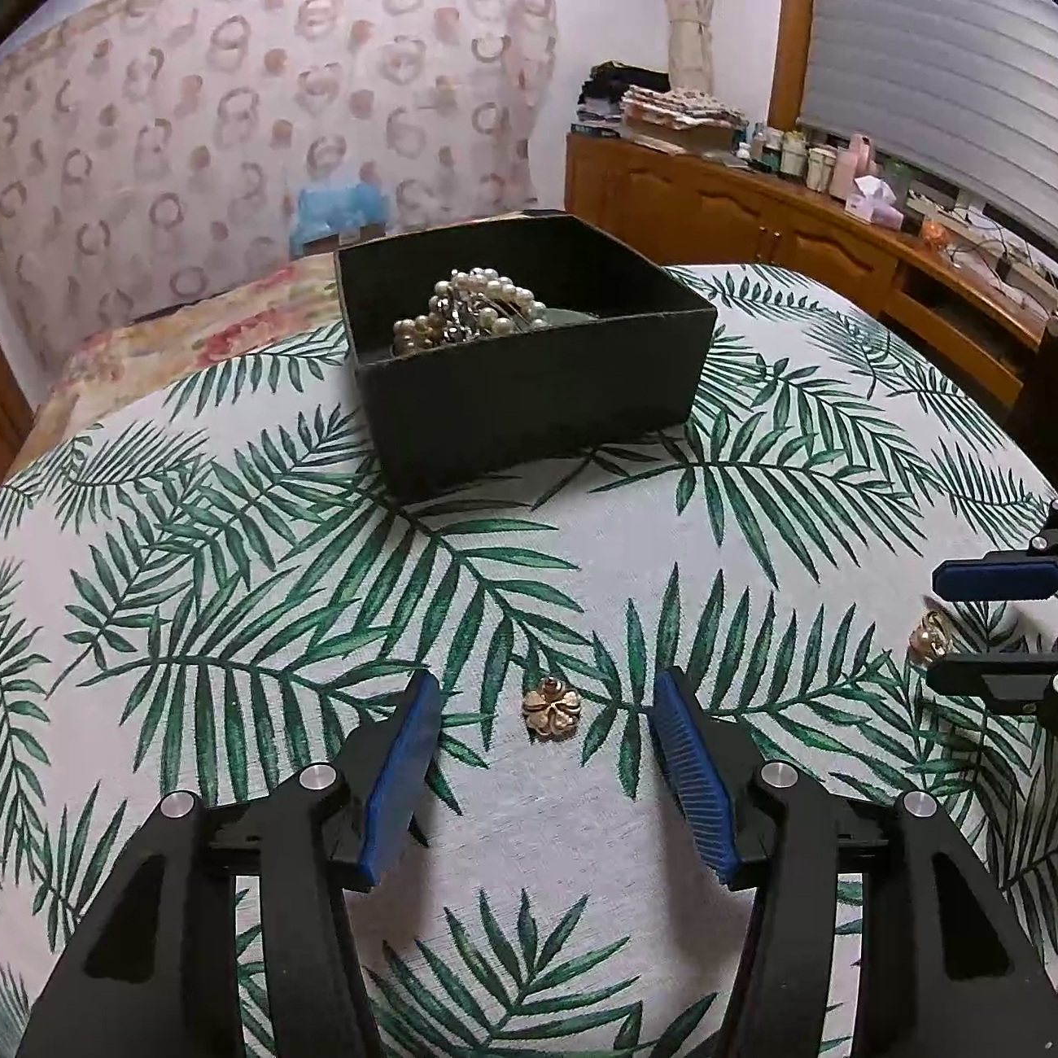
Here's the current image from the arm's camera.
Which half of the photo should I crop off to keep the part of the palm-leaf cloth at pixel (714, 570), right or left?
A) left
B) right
A
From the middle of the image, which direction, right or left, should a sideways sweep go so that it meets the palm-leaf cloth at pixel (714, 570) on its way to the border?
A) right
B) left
A
